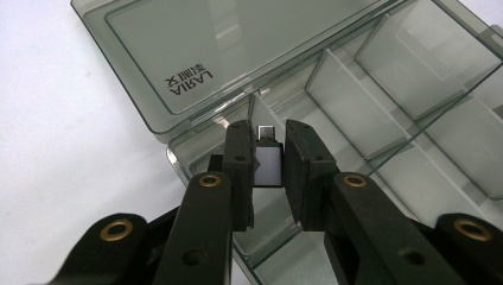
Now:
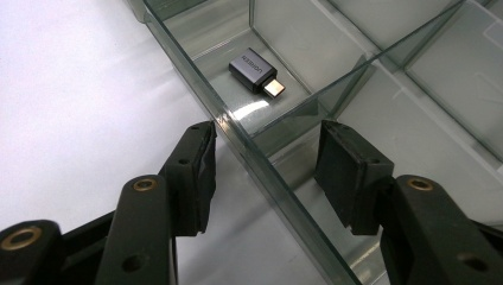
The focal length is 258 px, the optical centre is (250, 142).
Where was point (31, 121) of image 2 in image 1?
[68, 217]
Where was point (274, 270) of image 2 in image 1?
out of view
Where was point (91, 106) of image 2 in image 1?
[117, 202]
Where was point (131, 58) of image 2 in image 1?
[147, 155]
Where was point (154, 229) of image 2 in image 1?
on the gripper
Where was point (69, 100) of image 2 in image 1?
[98, 196]
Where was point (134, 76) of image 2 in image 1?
[151, 173]
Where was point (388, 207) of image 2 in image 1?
on the gripper
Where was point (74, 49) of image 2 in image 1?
[98, 147]
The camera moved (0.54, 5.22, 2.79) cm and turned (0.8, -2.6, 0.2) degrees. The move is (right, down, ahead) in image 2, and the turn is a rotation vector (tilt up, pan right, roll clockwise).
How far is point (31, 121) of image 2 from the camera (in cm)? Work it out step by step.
Match in image 1: (68, 217)
Lens distortion: small
Without the rotation = (68, 217) rotated by (-0.8, 2.6, -0.2) degrees = (85, 219)
Parallax in y = 219 - 121 = 98 px
Pixels from centre = 219 - 142 = 77 px
Depth = (focal length · move down - pixels from centre · move ahead) / parallax = (258 · 5.22 - 77 · 2.79) / 98 = (1346.76 - 214.83) / 98 = 1131.93 / 98 = 11.6 cm
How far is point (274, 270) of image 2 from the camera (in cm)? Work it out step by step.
Match in image 1: out of view, so can't triangulate
Estimated depth ≈ 9.6 cm
